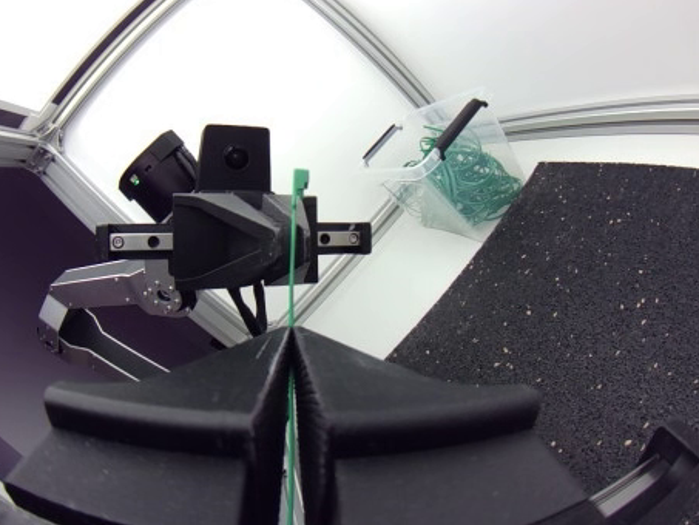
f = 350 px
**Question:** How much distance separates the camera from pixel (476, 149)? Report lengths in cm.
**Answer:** 49.5

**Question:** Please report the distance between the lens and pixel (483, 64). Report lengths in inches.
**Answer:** 22.8

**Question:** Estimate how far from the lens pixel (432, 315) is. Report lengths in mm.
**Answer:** 487

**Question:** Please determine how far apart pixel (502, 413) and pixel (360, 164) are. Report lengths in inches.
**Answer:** 32.5

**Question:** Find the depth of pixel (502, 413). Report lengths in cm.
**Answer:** 4.3

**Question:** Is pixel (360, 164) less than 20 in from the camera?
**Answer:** no

